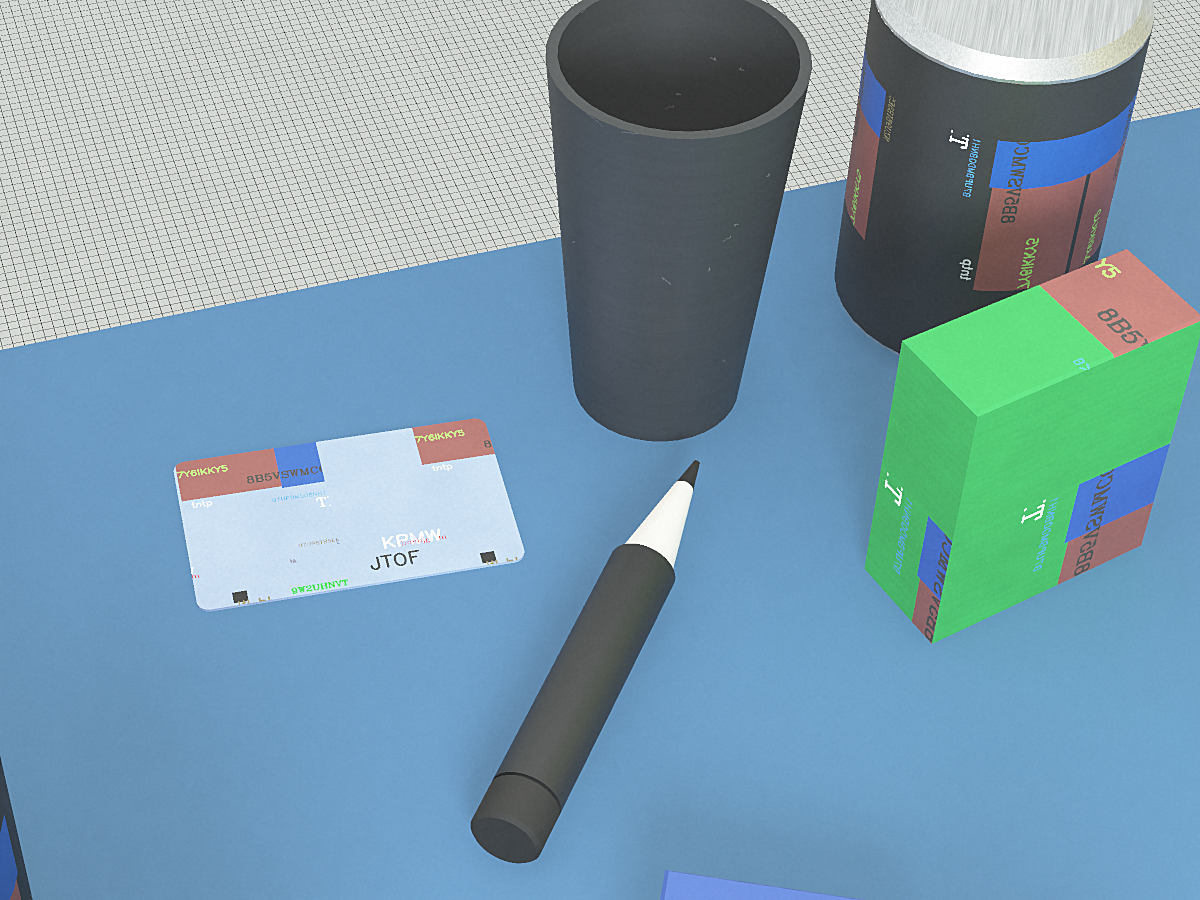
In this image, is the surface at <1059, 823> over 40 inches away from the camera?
no
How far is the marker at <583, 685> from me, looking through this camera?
around 23.4 inches
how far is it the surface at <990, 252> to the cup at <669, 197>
around 4.2 inches
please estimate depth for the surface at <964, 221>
around 25.9 inches
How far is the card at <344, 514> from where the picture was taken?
around 25.8 inches
